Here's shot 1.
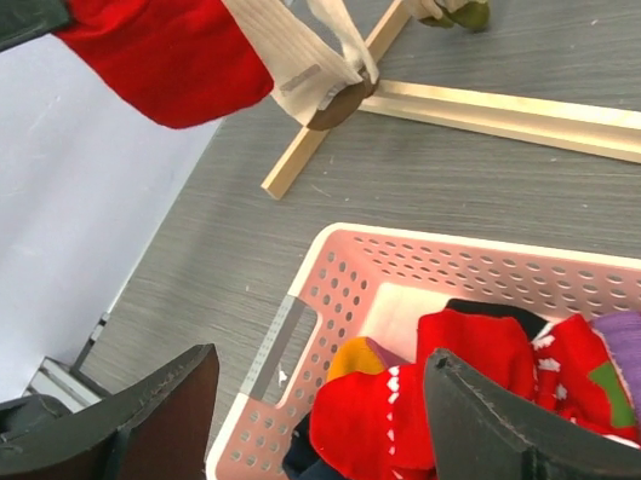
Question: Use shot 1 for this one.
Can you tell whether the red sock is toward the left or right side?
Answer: Left.

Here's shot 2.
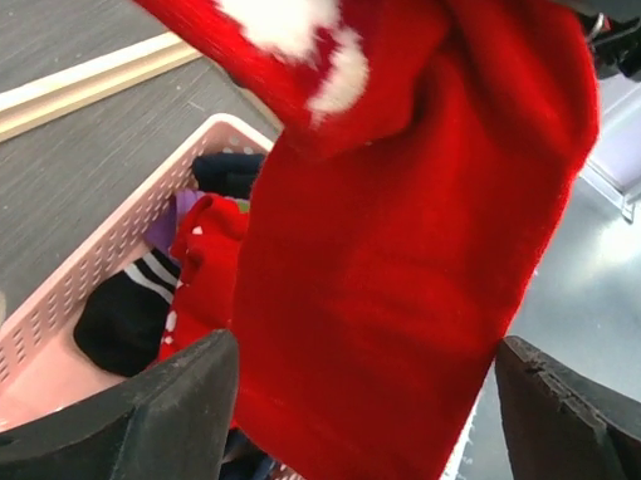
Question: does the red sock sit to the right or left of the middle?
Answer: Right.

